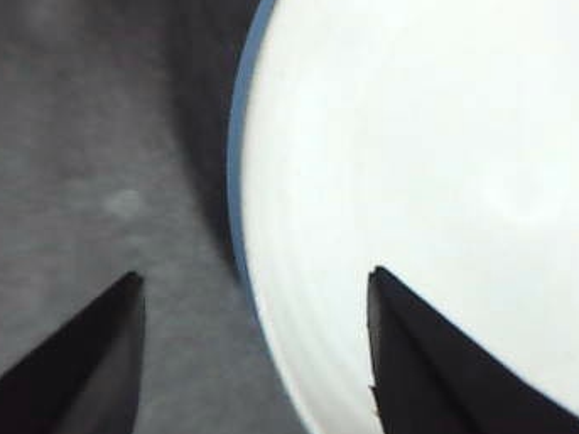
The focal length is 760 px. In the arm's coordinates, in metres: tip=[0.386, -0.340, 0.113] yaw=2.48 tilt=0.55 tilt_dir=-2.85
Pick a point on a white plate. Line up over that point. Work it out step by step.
White plate: pixel (510, 90)
Going straight down, the gripper lands at: (158, 246)
Error right in the picture ~ 0.108 m
Error up in the picture ~ 0.044 m
Picture right, in the arm's axes = (cos(yaw), sin(yaw)) = (cos(2.48), sin(2.48)) = (-0.789, 0.614)
Picture up, in the arm's axes = (-sin(yaw), cos(yaw)) = (-0.614, -0.789)
Move = error right * picture right + error up * picture up = 0.108 * (-0.789, 0.614) + 0.044 * (-0.614, -0.789) = (-0.112, 0.032) m
Goal = tip + move = (0.386, -0.340) + (-0.112, 0.032) = (0.274, -0.308) m
Length of the move = sqrt((-0.112)**2 + 0.032**2) = 0.116 m
Lined up to begin with (within 0.02 m)? 0.116 >= 0.02, so no
